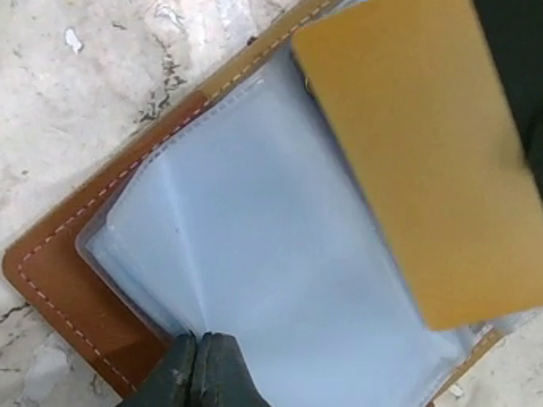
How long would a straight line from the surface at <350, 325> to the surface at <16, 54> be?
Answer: approximately 9.4 centimetres
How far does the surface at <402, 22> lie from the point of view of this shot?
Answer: approximately 13.8 centimetres
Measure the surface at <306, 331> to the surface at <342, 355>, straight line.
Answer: approximately 1.2 centimetres
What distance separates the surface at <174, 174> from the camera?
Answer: approximately 14.4 centimetres
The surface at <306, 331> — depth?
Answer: approximately 15.6 centimetres
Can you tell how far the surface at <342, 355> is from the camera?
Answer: approximately 16.0 centimetres
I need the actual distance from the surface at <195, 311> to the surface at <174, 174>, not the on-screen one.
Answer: approximately 2.9 centimetres
